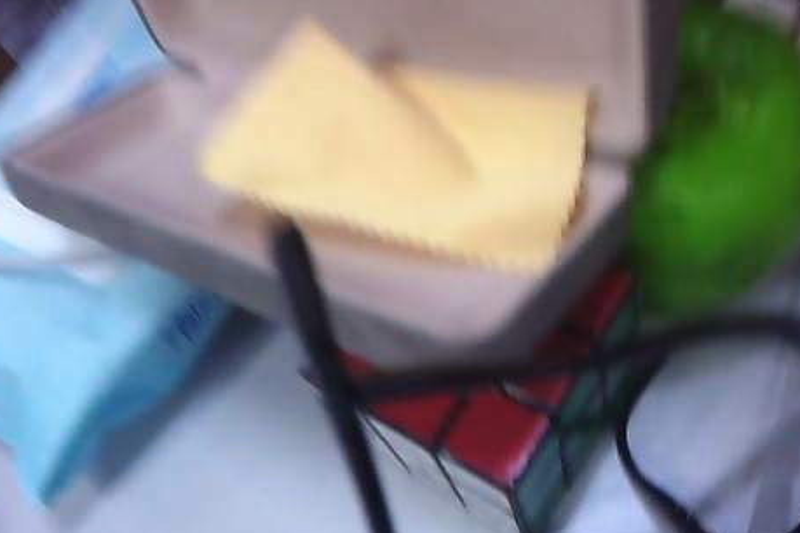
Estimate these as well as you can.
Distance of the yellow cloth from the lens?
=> 17.4 centimeters
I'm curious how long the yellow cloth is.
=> 8.2 centimeters
